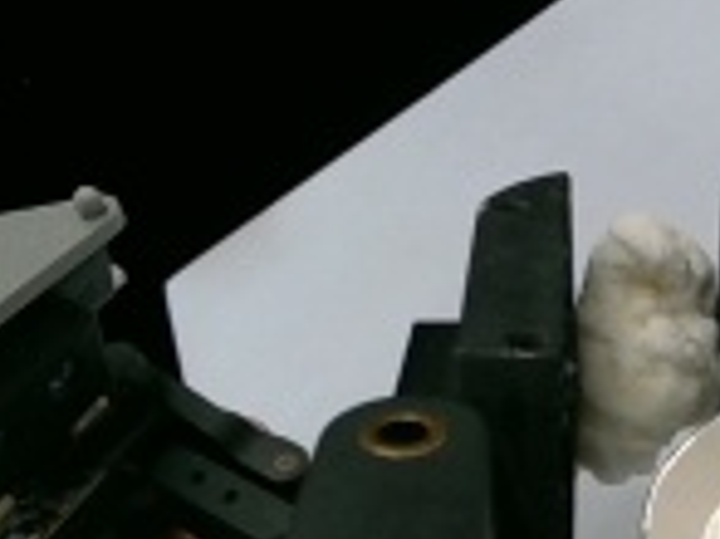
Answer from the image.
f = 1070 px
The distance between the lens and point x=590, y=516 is 11.6 inches.
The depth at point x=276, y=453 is 9.5 inches.
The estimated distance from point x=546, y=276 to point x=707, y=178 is 12.0 inches.
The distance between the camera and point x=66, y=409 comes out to 9.2 inches.
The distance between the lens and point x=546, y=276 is 3.3 inches.
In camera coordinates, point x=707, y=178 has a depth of 14.5 inches.
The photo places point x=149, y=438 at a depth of 9.7 inches.
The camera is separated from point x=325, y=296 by 18.8 inches.
